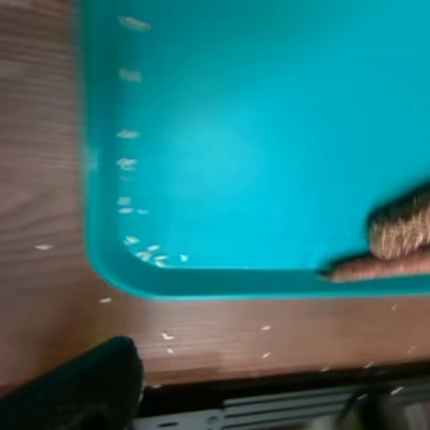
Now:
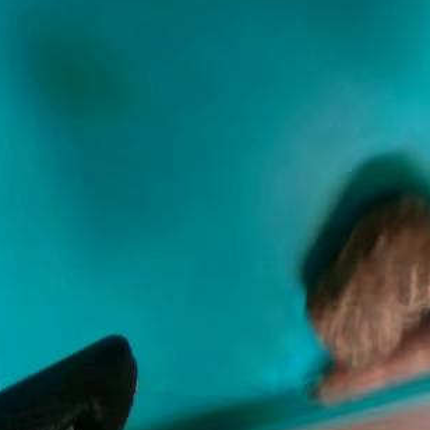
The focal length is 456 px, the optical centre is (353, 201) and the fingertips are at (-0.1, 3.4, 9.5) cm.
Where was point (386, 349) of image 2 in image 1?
[406, 253]
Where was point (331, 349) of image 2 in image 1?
[384, 245]
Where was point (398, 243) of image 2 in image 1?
out of view
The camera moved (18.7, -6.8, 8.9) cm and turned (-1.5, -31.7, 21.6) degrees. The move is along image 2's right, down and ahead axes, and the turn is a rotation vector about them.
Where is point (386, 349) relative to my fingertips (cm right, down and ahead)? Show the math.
In image 1: (406, 253)
Lens distortion: small
Without the rotation = (406, 253) rotated by (1.5, 31.7, -21.6) degrees = (725, 167)
Parallax in x = 725 - 386 = 339 px
Pixels from centre = 725 - 353 = 372 px
Depth = (focal length * move right - pixels from centre * move ahead) / parallax = (456 * 18.7 - 372 * 8.9) / 339 = (8527.2 - 3310.8) / 339 = 5216.4 / 339 = 15.4 cm
Right of the camera = (x - centre x) * depth / focal length = (386 - 353) * 15.4 / 456 = 1.1 cm
Down from the camera = (y - centre y) * depth / focal length = (349 - 201) * 15.4 / 456 = 5.0 cm
From the fingertips = (right, down, depth) - fingertips = (1.1, 5.0, 15.4) - (-0.1, 3.4, 9.5) = (1.2, 1.6, 5.9) cm
Between the fingers? no
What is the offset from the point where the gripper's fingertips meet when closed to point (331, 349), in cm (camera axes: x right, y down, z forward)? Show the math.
In image 1: (384, 245)
Lens distortion: small
Without the rotation = (384, 245) rotated by (1.5, 31.7, -21.6) degrees = (688, 168)
Parallax in x = 688 - 331 = 357 px
Pixels from centre = 688 - 353 = 335 px
Depth = (focal length * move right - pixels from centre * move ahead) / parallax = (456 * 18.7 - 335 * 8.9) / 357 = (8527.2 - 2981.5) / 357 = 5545.7 / 357 = 15.5 cm
Right of the camera = (x - centre x) * depth / focal length = (331 - 353) * 15.5 / 456 = -0.7 cm
Down from the camera = (y - centre y) * depth / focal length = (349 - 201) * 15.5 / 456 = 5.0 cm
From the fingertips = (right, down, depth) - fingertips = (-0.7, 5.0, 15.5) - (-0.1, 3.4, 9.5) = (-0.6, 1.6, 6.0) cm
Between the fingers? no
